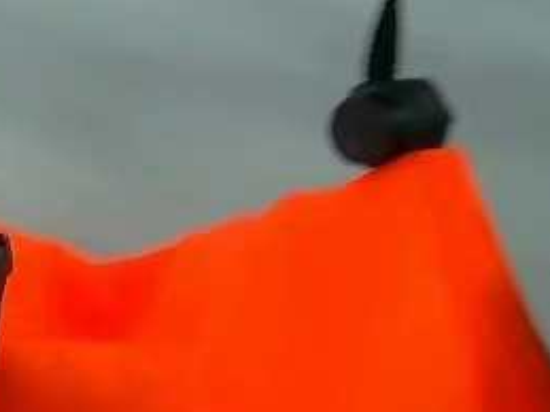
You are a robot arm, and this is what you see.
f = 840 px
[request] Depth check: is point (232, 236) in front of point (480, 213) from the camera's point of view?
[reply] Nope
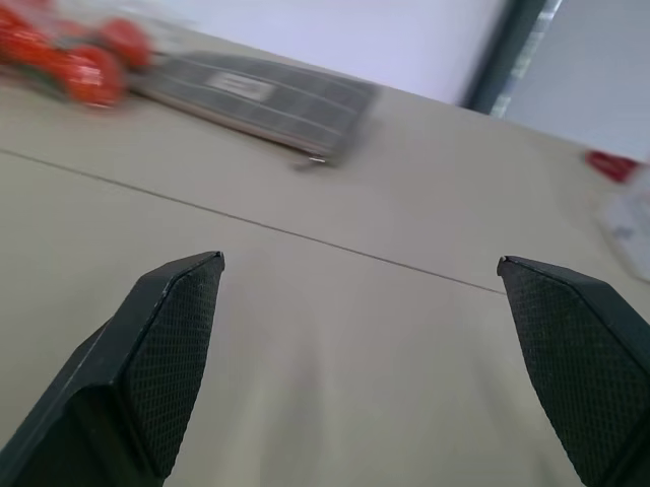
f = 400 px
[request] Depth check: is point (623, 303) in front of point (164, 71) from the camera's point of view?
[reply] Yep
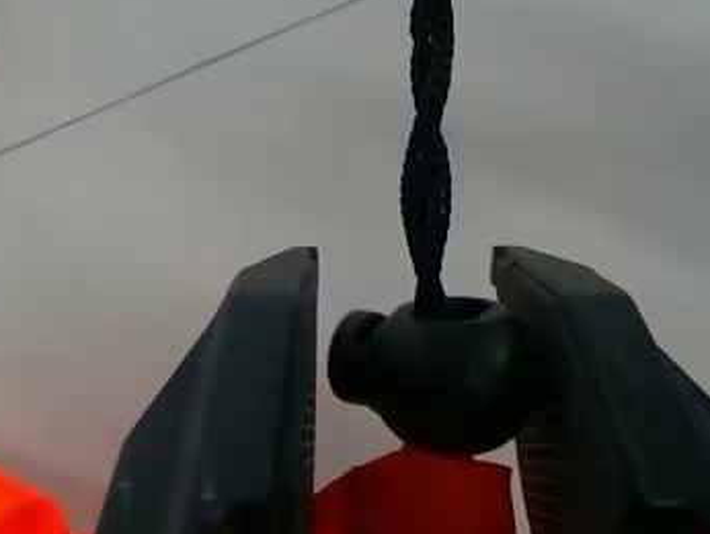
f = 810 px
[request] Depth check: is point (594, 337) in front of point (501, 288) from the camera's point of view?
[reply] Yep
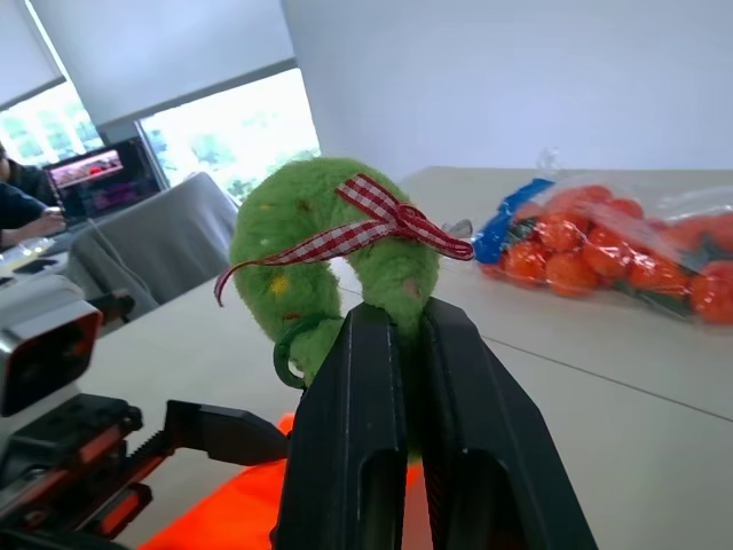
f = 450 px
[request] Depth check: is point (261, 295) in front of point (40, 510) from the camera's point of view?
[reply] Yep
